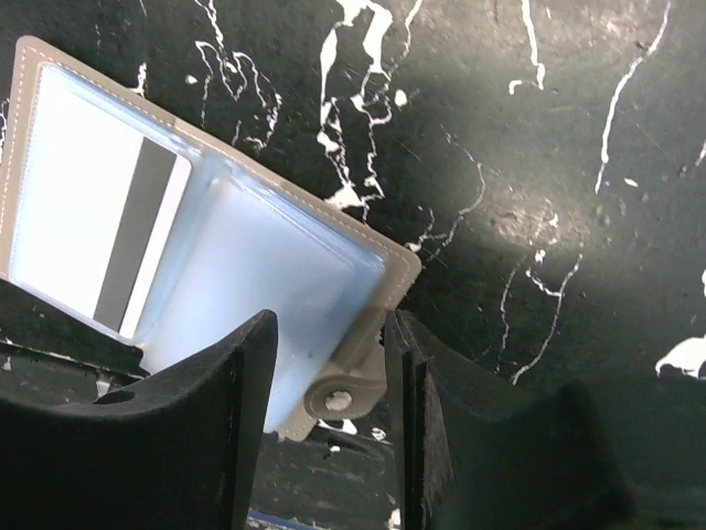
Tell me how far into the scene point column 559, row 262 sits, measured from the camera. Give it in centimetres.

15.3 centimetres

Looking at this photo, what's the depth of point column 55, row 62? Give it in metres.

0.153 metres

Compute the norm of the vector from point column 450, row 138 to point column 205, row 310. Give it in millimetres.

116 millimetres

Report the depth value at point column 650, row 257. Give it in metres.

0.148 metres

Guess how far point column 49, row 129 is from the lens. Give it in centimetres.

16.0 centimetres

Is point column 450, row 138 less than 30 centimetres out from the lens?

Yes

